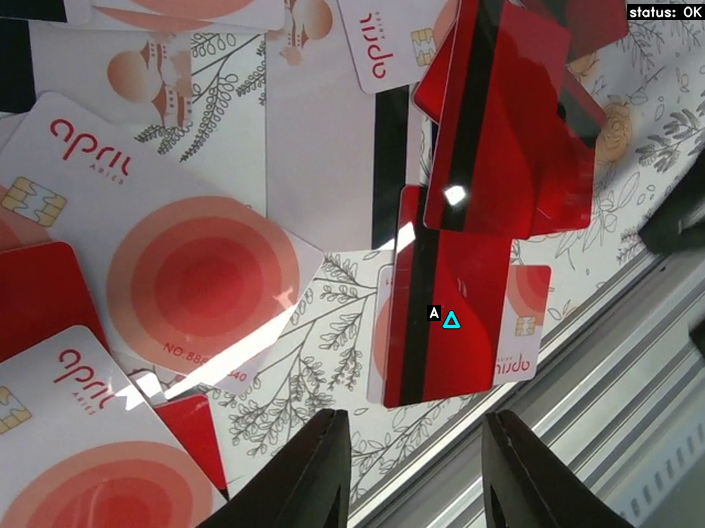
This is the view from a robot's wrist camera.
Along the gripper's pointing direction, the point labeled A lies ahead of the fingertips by 9.2 centimeters.
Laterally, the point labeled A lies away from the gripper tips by 1.3 centimeters to the right.
